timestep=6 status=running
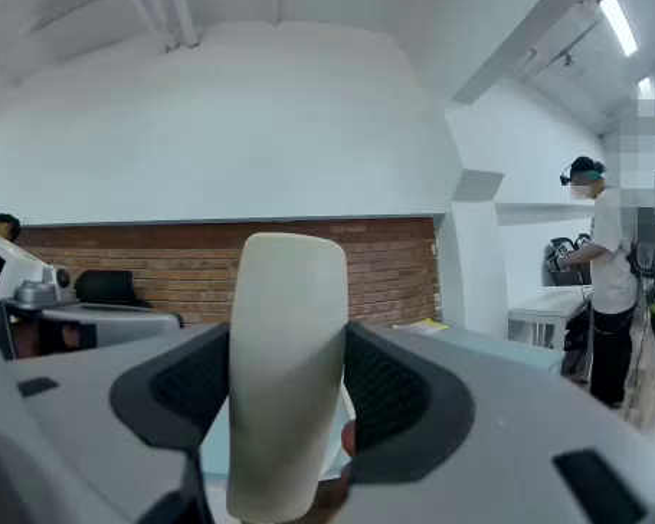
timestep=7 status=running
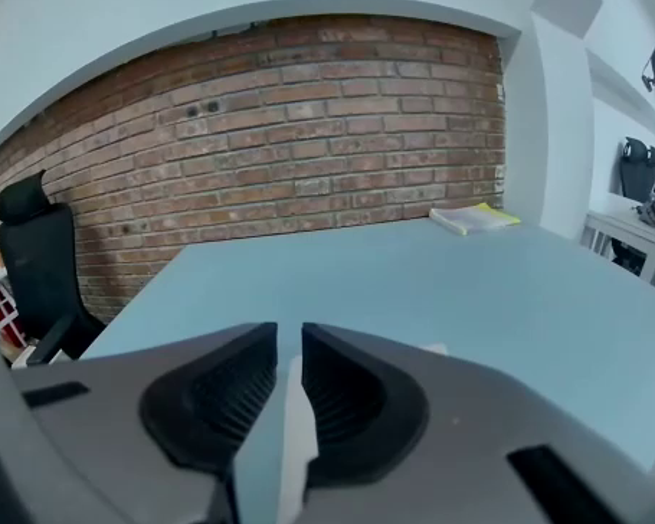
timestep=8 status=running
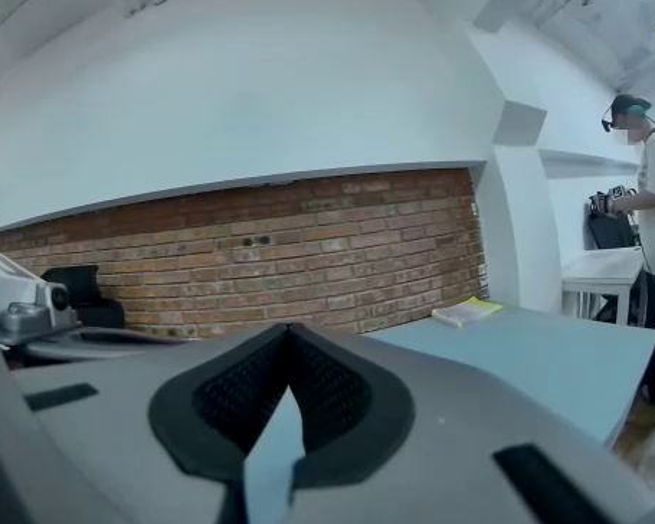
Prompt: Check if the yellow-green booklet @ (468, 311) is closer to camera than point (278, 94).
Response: no

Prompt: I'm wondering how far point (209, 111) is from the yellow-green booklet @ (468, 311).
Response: approx. 1376 millimeters

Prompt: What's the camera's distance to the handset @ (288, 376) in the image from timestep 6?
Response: approx. 86 millimeters

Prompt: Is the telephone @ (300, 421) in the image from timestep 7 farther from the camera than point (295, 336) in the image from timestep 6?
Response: yes

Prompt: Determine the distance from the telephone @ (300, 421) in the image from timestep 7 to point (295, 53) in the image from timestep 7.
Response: approx. 826 millimeters

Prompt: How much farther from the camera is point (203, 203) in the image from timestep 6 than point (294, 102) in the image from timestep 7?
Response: 419 millimeters

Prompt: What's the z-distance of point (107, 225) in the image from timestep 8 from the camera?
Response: approx. 714 millimeters

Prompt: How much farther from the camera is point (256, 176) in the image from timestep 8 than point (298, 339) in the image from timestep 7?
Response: 360 millimeters

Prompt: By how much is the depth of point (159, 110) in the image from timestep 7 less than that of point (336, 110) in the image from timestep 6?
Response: 682 millimeters

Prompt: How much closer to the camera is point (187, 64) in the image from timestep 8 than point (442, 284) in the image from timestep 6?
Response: 789 millimeters

